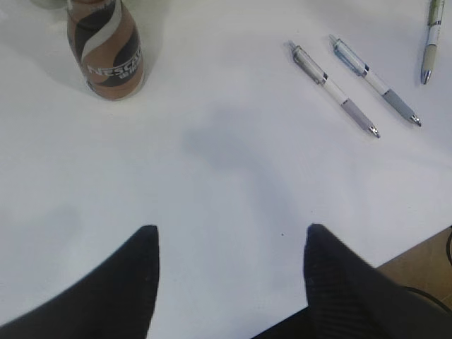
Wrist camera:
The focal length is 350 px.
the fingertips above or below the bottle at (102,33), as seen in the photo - below
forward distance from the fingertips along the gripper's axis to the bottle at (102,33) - 175 mm
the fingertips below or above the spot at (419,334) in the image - above
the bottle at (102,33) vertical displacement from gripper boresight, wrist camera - up 66 mm
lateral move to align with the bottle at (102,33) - left 95 mm
